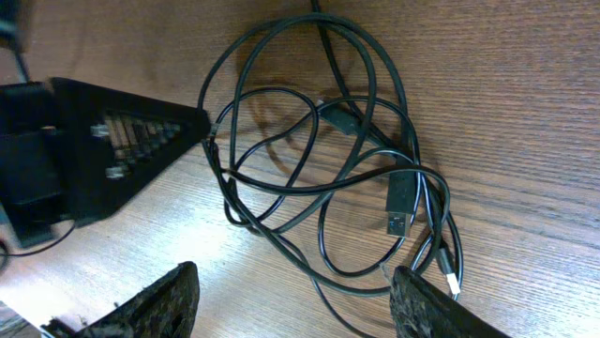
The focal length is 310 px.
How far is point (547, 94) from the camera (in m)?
0.144
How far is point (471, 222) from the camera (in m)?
0.172
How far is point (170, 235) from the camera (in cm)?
31.3
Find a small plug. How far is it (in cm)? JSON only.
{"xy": [444, 256], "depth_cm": 17.6}
